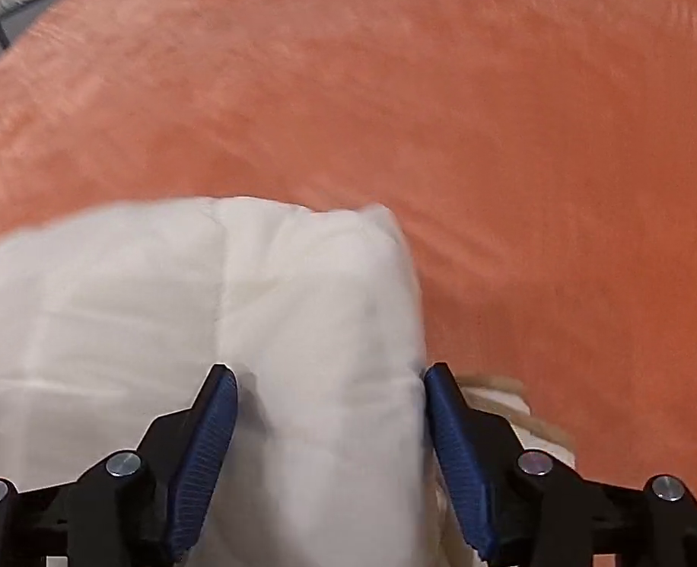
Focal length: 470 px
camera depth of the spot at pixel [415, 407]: 4.0 inches
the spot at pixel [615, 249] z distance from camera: 9.3 inches
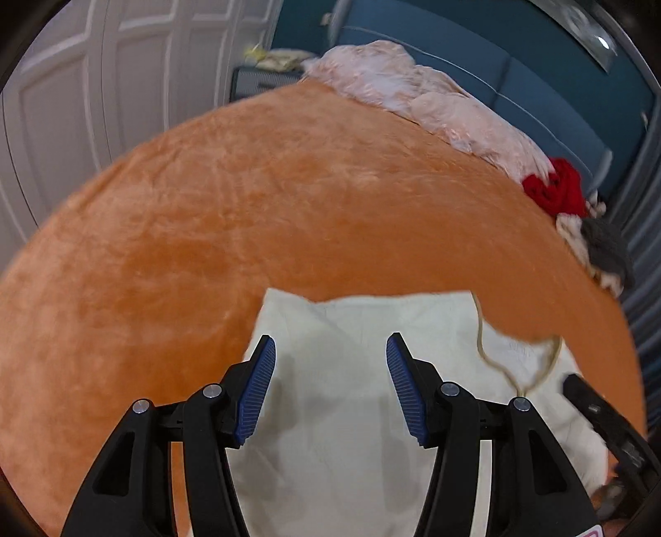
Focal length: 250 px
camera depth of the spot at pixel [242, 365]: 3.6 inches
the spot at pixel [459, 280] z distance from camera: 11.8 inches
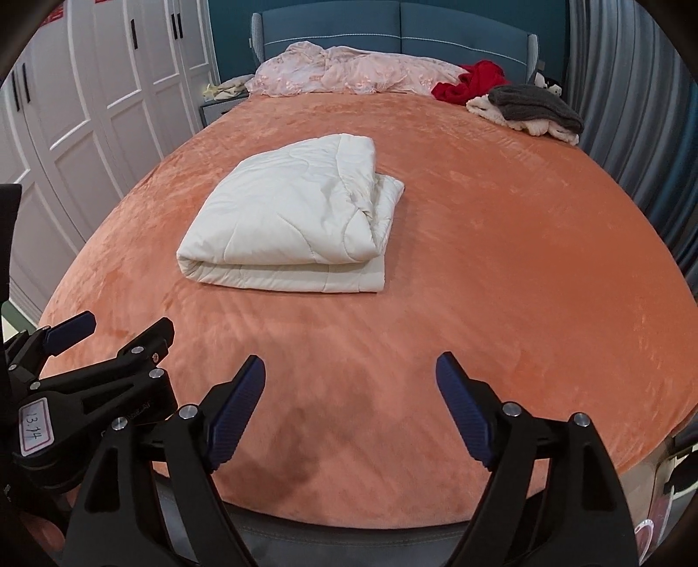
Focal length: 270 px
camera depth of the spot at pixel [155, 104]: 40.0 inches
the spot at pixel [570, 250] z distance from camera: 14.2 inches
